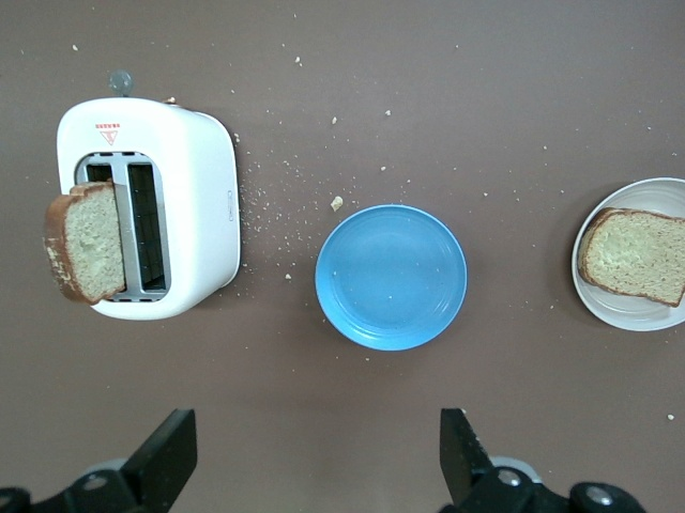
[request] What depth would a depth sensor at the camera report for the toaster at x=192, y=203? Report lengths in centimetres.
[reply] 41.1 cm.
[request] Now find how far the toaster at x=192, y=203 is from pixel x=664, y=348. Report lengths in centimetres.
[reply] 64.0 cm.
[request] Say the depth of pixel x=167, y=26. Report lengths in centimetres.
[reply] 51.5 cm.
[request] Can you estimate how far pixel x=366, y=312 is from pixel x=554, y=321? Report lengths in centimetres.
[reply] 26.0 cm.
[request] I'd like the distance from the camera to pixel x=638, y=269. Report lengths in centimetres.
[reply] 52.6 cm.
[request] Pixel x=554, y=321 closer than 30 cm to the lens? Answer yes or no.
[reply] No.
